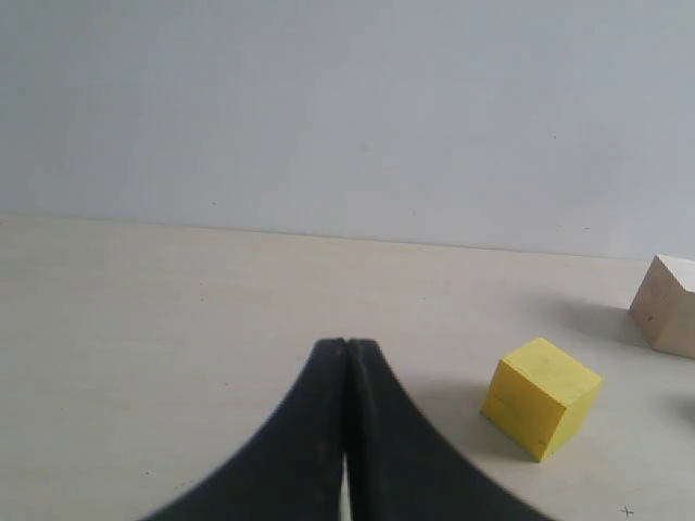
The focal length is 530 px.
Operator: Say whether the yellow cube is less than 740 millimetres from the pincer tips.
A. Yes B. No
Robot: A
